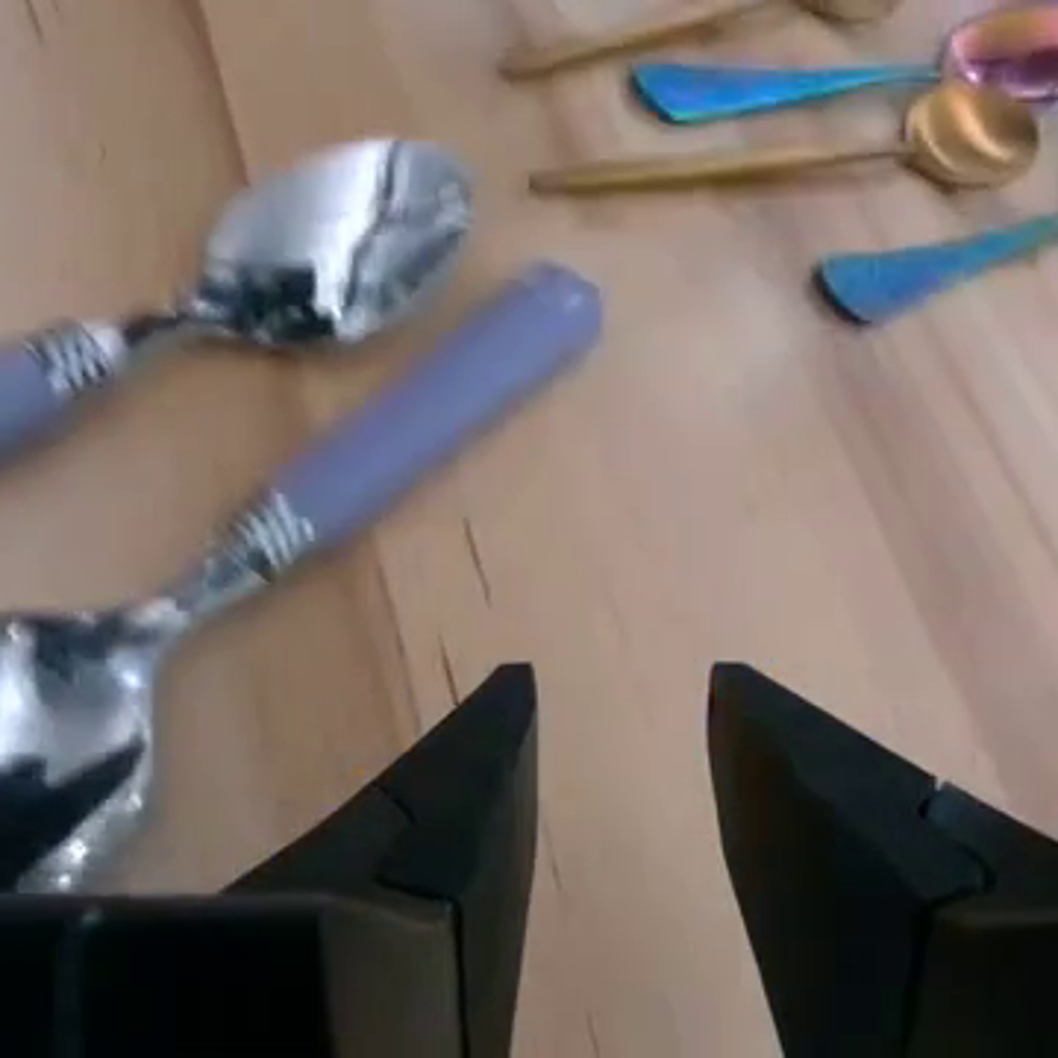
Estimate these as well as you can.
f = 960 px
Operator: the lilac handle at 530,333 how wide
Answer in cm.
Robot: about 1.5 cm
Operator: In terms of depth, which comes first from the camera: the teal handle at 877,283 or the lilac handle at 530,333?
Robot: the lilac handle
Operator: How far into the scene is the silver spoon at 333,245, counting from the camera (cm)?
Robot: about 15.7 cm
